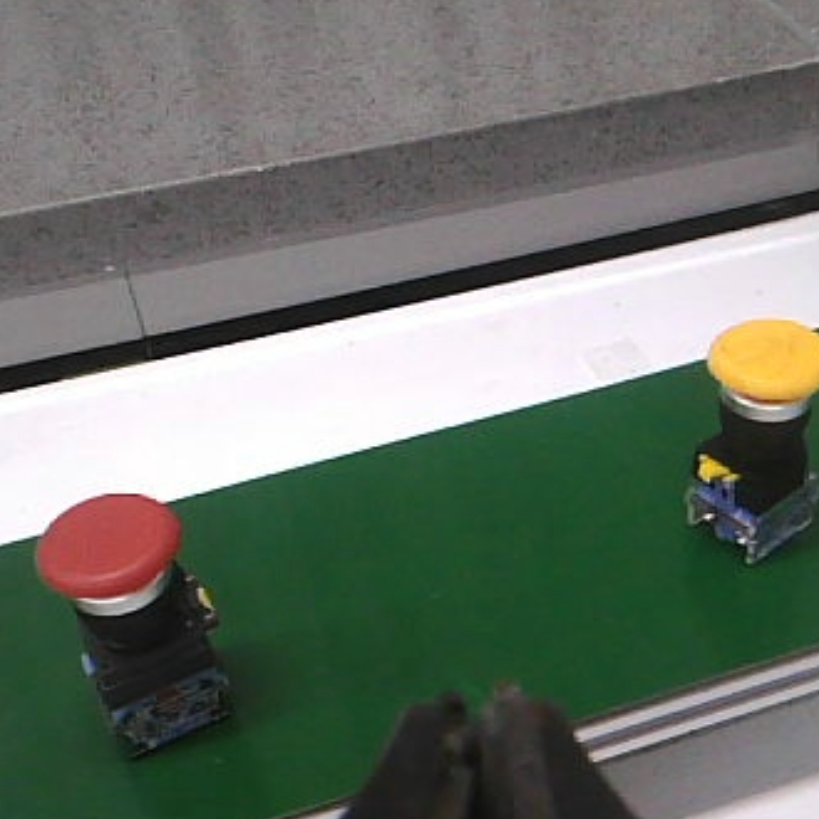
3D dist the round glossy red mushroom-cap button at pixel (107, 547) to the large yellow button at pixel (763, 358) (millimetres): 198
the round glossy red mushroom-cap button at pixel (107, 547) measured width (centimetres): 4
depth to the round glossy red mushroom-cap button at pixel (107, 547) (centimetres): 32
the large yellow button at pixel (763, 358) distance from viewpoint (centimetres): 37
